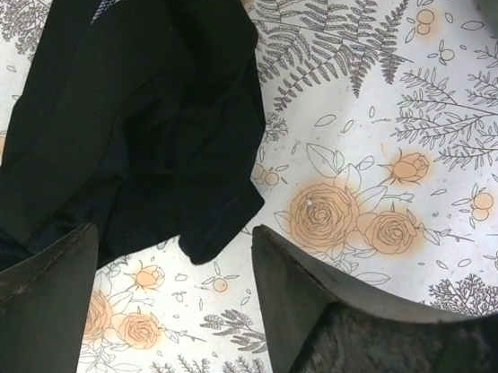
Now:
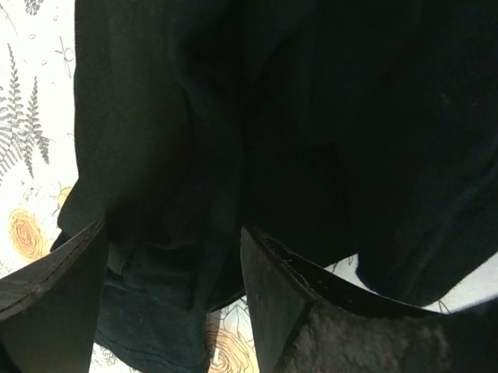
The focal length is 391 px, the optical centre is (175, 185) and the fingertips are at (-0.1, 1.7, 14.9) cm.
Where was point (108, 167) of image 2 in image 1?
[34, 170]
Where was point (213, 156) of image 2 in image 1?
[108, 173]
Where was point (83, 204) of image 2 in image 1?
[2, 196]
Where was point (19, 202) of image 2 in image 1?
out of view
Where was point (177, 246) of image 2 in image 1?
[77, 225]
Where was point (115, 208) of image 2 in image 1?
[30, 198]
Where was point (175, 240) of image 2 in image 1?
[78, 221]
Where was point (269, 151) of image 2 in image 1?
[140, 175]
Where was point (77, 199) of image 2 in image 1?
out of view
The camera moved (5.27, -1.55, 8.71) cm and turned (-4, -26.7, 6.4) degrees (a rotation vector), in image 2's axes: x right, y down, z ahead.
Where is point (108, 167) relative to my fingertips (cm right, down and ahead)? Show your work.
Match in image 1: (34, 170)
Lens distortion: small
Without the rotation = (34, 170) rotated by (4, 26.7, -6.4) degrees = (219, 149)
Disparity in x = 219 - 108 = 111 px
Pixels from centre = 219 - 175 = 44 px
Depth = (focal length × move right - pixels from centre × move ahead) / disparity = (391 × 5.27 - 44 × 8.71) / 111 = (2060.57 - 383.24) / 111 = 1677.33 / 111 = 15.1 cm
Right of the camera = (x - centre x) × depth / focal length = (108 - 175) × 15.1 / 391 = -2.6 cm
Down from the camera = (y - centre y) × depth / focal length = (167 - 185) × 15.1 / 391 = -0.7 cm
From the fingertips = (right, down, depth) - fingertips = (-2.6, -0.7, 15.1) - (-0.1, 1.7, 14.9) = (-2.5, -2.4, 0.2) cm
Would closing now pinch that exact spot? no
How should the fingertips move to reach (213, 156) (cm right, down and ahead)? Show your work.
Match in image 1: (108, 173)
Lens distortion: small
Without the rotation = (108, 173) rotated by (4, 26.7, -6.4) degrees = (292, 142)
Disparity in x = 292 - 213 = 79 px
Pixels from centre = 292 - 175 = 117 px
Depth = (focal length × move right - pixels from centre × move ahead) / disparity = (391 × 5.27 - 117 × 8.71) / 79 = (2060.57 - 1019.07) / 79 = 1041.5 / 79 = 13.2 cm
Right of the camera = (x - centre x) × depth / focal length = (213 - 175) × 13.2 / 391 = 1.3 cm
Down from the camera = (y - centre y) × depth / focal length = (156 - 185) × 13.2 / 391 = -1.0 cm
From the fingertips = (right, down, depth) - fingertips = (1.3, -1.0, 13.2) - (-0.1, 1.7, 14.9) = (1.4, -2.7, -1.7) cm
Would closing now pinch that exact spot? no
